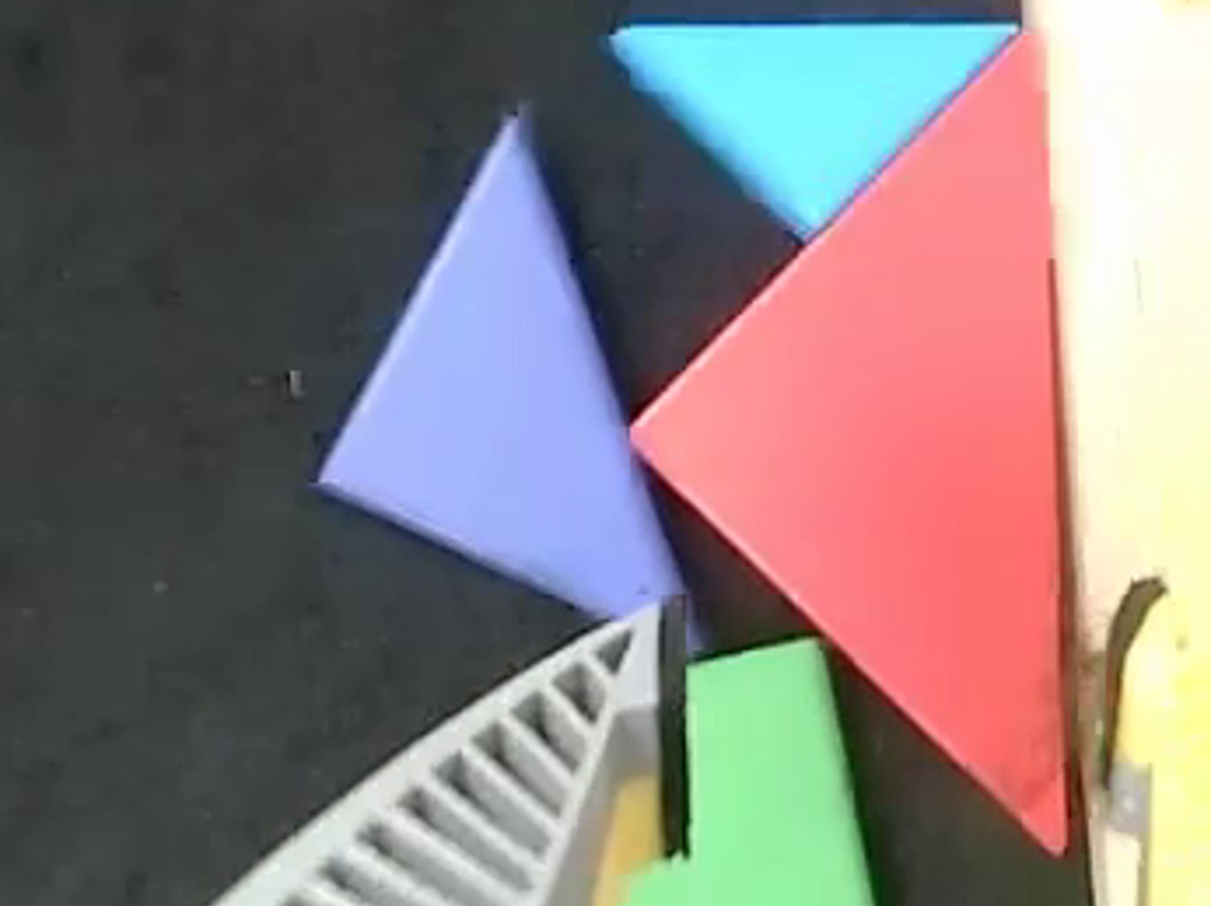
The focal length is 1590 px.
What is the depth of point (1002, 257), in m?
0.182
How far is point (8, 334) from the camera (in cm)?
19.0
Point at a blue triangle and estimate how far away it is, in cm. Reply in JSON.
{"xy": [803, 110], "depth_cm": 18.5}
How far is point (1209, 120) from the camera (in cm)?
18.6
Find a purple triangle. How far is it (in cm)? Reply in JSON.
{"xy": [484, 435], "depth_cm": 17.8}
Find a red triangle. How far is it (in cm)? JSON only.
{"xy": [862, 428], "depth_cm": 17.9}
